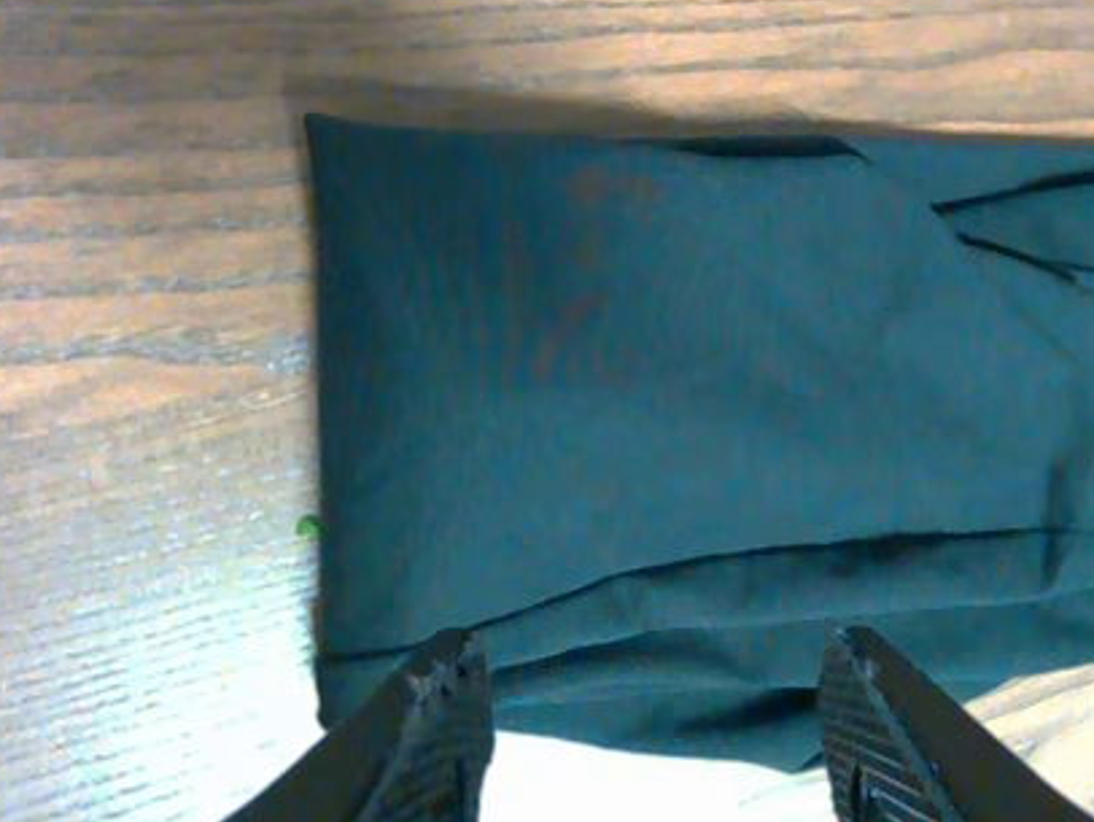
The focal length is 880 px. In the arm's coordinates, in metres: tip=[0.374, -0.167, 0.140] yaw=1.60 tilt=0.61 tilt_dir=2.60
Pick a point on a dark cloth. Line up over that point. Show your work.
Dark cloth: at (745, 411)
Spot straight below the gripper: (459, 513)
Gap right in the image ≈ 0.082 m
Gap up in the image ≈ 0.028 m
Image right, in the arm's axes = (cos(yaw), sin(yaw)) = (cos(1.60), sin(1.60)) = (-0.029, 1.000)
Image up, in the arm's axes = (-sin(yaw), cos(yaw)) = (-1.000, -0.029)
Move = gap right × image right + gap up × image up = 0.082 × (-0.029, 1.000) + 0.028 × (-1.000, -0.029) = (-0.030, 0.081) m
New position = tip + move = (0.374, -0.167) + (-0.030, 0.081) = (0.344, -0.086) m
Length of the move = √((-0.030)² + 0.081²) = 0.086 m
Lined up before the move (within 0.02 m)? 0.086 ≥ 0.02, so no
